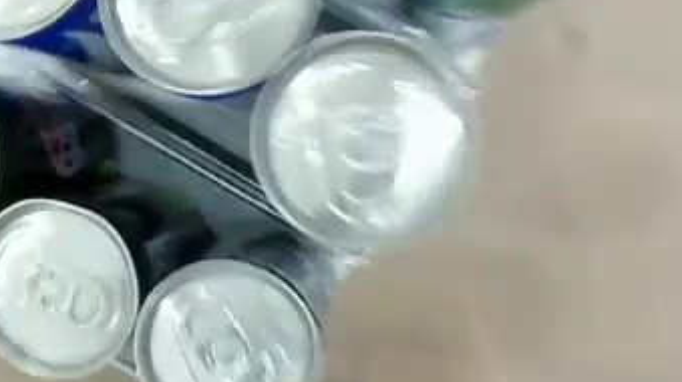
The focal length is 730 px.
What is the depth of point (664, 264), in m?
0.31
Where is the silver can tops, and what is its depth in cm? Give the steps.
Pixel: (230, 348)
Endpoints: (133, 352), (320, 352)
Span in pixels = 320 - 133 = 187 px
Real span ≈ 5.3 cm
Depth = focal length × real span / span in pixels = 730 × 5.3 / 187 = 20.7 cm
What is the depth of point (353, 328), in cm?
32.6
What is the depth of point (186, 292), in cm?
19.6
